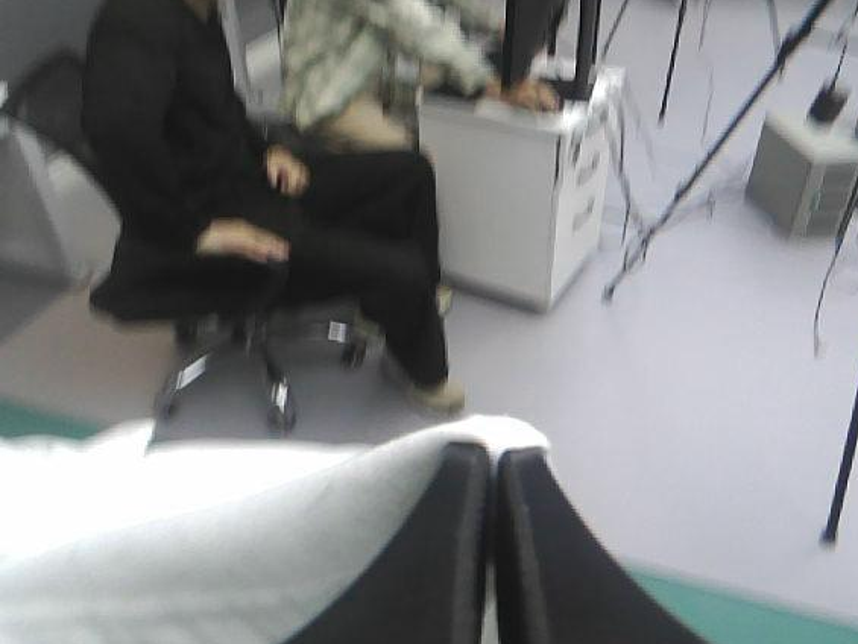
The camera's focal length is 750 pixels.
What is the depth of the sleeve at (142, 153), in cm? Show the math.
Actual span ~ 36.7 cm
Endpoints: (120, 13), (156, 240)
Span in the image = sqrt((156 - 120)**2 + (240 - 13)**2) = 230 px
Distance = focal length * actual span / span in the image = 750 * 36.7 / 230 = 119.7 cm
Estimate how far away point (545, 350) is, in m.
1.946
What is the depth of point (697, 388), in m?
1.831
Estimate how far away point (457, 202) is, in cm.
188.3
